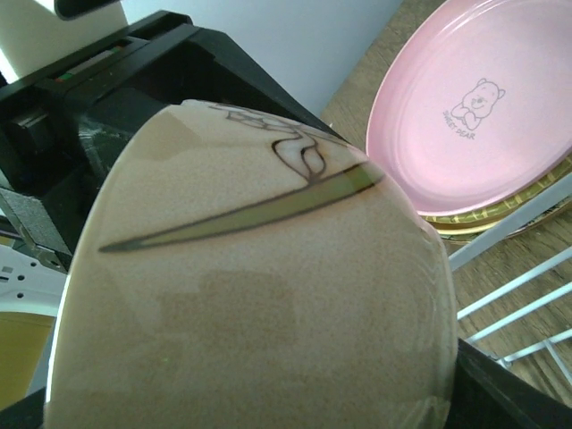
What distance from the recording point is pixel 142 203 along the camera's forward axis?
5.7 centimetres

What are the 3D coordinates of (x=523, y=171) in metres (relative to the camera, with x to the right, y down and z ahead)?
(0.158, -0.029, 0.229)

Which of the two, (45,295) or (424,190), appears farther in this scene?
(45,295)

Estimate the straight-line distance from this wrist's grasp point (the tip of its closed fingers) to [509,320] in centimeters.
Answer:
21.6

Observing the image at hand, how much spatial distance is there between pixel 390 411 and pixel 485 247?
0.404ft

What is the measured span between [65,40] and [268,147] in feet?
0.310

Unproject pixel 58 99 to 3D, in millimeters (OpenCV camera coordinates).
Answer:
(-59, -30, 90)

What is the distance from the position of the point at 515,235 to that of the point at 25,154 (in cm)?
29.2

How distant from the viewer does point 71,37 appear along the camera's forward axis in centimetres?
11.6

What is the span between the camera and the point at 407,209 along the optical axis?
2.87 inches

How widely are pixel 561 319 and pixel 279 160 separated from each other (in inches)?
9.58

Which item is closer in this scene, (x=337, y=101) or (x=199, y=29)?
(x=199, y=29)

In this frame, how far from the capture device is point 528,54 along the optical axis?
0.248m

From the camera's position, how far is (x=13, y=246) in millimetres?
373

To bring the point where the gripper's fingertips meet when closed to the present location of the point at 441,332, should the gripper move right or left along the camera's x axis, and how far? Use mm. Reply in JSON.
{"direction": "right", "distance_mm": 27}

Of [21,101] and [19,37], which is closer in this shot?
[21,101]

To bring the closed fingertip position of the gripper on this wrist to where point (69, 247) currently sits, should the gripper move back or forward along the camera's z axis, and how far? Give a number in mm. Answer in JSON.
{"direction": "forward", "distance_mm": 17}

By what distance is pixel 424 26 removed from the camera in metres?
0.319

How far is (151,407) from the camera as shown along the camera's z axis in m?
0.052

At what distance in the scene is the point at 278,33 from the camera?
1.804 feet

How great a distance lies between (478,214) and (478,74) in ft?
0.413

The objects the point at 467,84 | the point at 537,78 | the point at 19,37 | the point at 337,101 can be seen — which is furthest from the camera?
the point at 337,101

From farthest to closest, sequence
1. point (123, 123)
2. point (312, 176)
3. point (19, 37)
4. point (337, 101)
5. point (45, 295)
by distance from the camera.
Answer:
point (337, 101) > point (45, 295) > point (19, 37) > point (123, 123) > point (312, 176)

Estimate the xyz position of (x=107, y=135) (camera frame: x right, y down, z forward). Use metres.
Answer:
(-0.046, -0.020, 0.089)

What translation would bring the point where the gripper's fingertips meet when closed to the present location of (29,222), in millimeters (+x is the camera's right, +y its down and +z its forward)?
(-80, -32, 11)

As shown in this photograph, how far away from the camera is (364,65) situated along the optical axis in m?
0.510

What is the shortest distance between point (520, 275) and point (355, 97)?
340 mm
